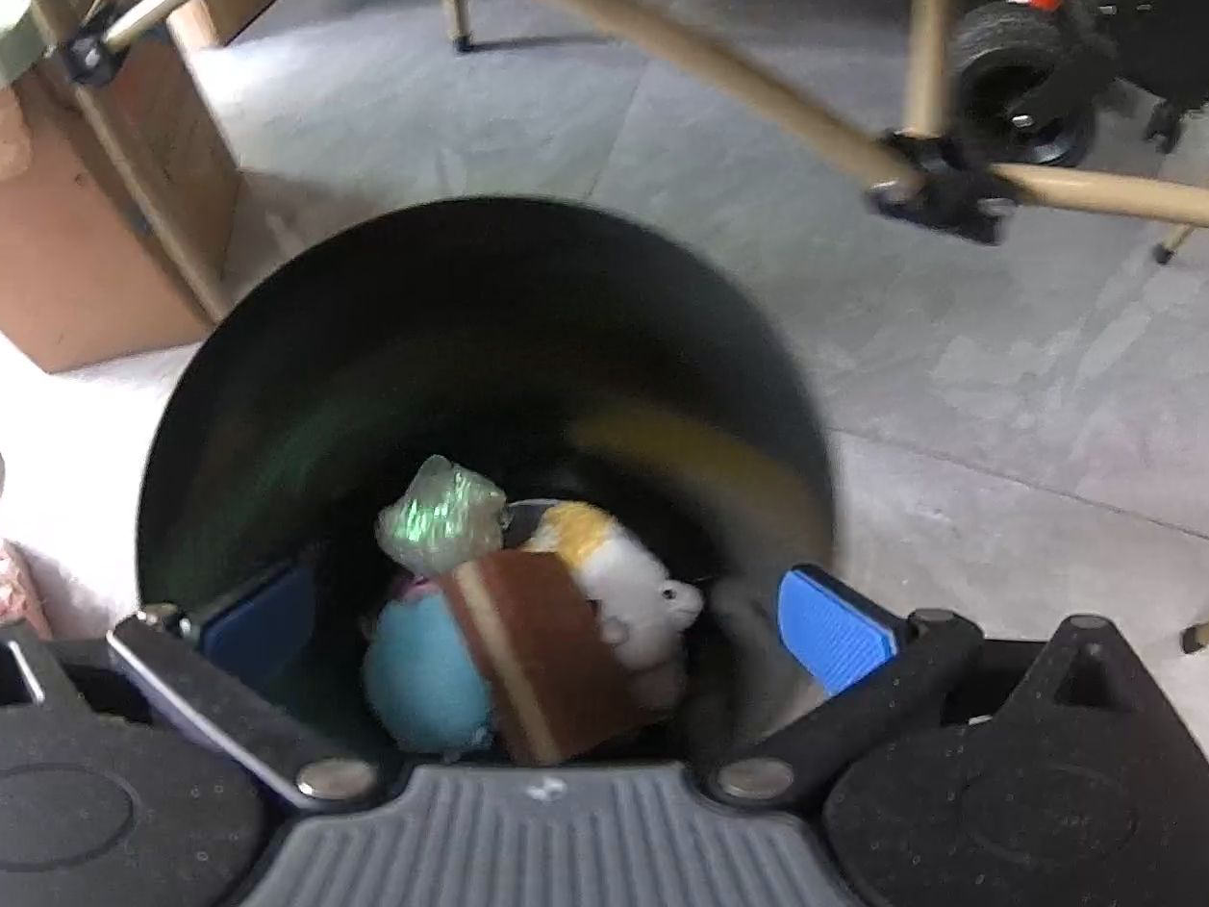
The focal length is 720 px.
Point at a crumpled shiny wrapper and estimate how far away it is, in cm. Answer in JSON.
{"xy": [440, 511], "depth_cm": 35.2}
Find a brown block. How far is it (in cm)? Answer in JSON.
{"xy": [546, 652], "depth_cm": 30.7}
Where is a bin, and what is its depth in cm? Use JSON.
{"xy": [489, 333], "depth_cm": 31.0}
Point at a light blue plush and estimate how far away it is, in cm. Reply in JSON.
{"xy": [426, 679], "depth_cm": 32.5}
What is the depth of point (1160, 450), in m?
0.472
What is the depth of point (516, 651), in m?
0.297
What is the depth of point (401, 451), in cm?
35.9
